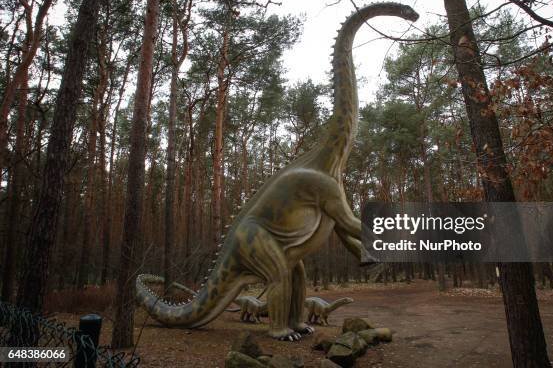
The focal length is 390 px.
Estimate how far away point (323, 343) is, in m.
5.43
